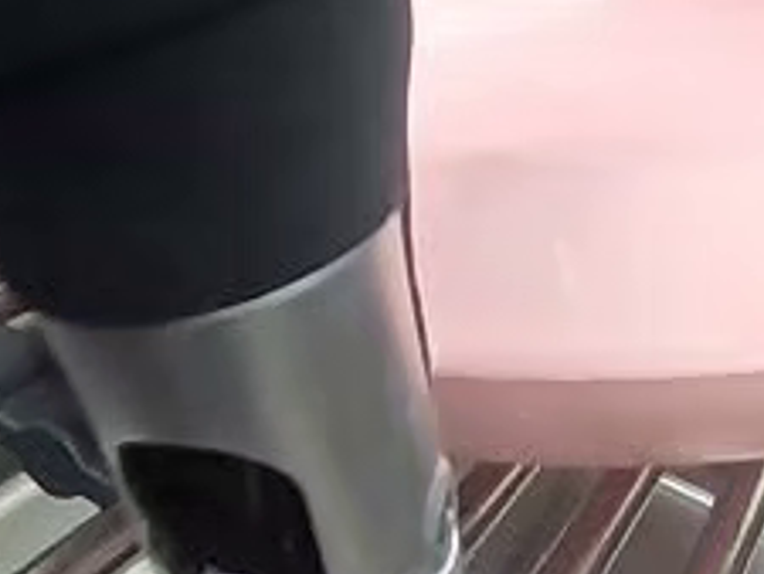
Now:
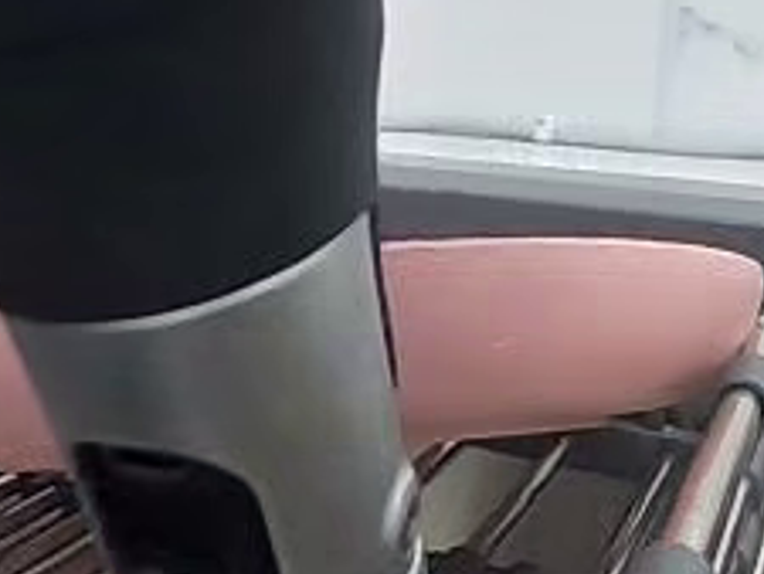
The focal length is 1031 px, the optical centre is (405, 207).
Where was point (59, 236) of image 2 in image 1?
on the gripper
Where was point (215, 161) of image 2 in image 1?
on the gripper
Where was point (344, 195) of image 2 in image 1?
on the gripper
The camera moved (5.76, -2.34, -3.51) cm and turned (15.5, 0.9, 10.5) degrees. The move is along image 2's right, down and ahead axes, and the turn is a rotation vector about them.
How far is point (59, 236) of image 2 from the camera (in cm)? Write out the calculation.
Match in image 1: it moves with the camera, so can't triangulate
Estimated depth ≈ 5.7 cm
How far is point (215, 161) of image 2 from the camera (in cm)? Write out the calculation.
Match in image 1: it moves with the camera, so can't triangulate
Estimated depth ≈ 5.5 cm
